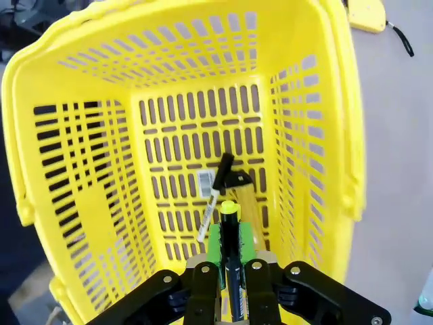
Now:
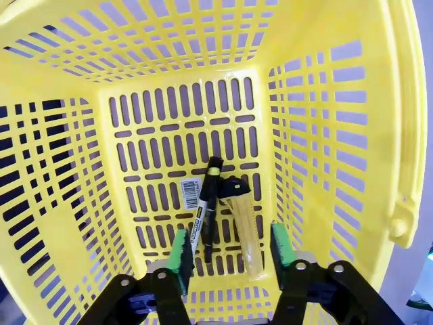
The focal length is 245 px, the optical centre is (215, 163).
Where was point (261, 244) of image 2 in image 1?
[265, 233]
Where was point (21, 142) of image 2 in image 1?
[67, 133]
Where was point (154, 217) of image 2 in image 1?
[174, 203]
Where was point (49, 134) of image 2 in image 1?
[88, 128]
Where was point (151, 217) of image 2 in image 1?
[172, 203]
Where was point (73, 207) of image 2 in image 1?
[105, 188]
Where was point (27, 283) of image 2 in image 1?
[60, 244]
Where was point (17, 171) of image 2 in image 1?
[62, 155]
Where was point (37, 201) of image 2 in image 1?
[76, 180]
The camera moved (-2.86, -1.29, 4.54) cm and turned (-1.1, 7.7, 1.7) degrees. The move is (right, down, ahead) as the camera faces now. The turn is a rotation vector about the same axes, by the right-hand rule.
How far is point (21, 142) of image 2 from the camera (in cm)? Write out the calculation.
In image 1: (67, 133)
Lens distortion: too large to triangulate
Depth by eye ~ 14.7 cm
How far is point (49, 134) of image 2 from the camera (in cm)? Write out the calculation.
In image 1: (88, 128)
Lens distortion: too large to triangulate
Depth by eye ~ 17.8 cm
